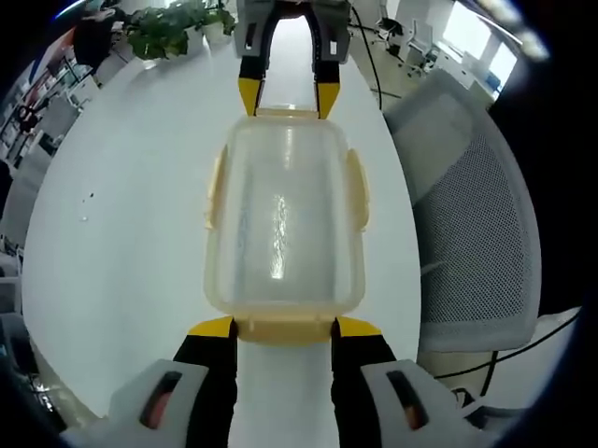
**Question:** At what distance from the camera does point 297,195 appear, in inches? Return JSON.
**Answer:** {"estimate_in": 7.9}

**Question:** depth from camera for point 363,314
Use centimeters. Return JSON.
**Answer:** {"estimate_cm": 20.7}

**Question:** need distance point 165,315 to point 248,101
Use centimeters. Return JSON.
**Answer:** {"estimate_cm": 26.3}

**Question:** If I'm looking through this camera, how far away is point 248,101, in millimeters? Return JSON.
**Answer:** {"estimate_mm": 159}

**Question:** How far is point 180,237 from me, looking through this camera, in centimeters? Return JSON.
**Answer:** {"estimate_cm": 22.9}

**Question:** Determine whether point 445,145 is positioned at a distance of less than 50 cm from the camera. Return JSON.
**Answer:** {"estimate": true}

